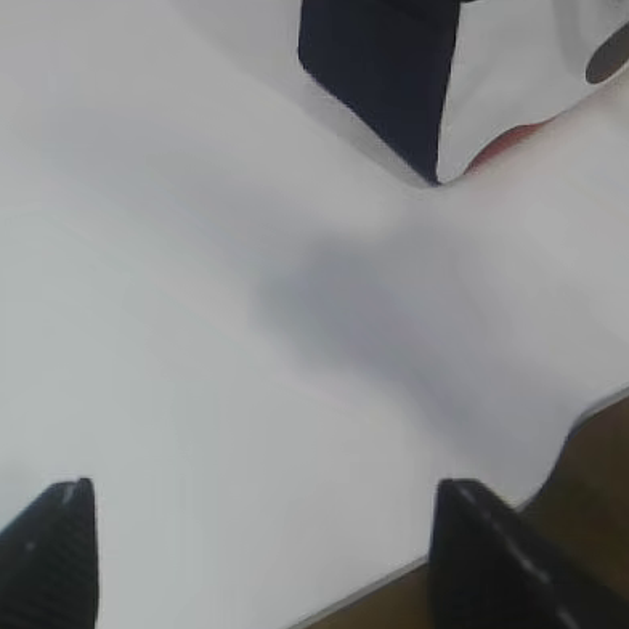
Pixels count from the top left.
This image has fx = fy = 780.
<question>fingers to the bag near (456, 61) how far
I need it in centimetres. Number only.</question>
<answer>33.2</answer>
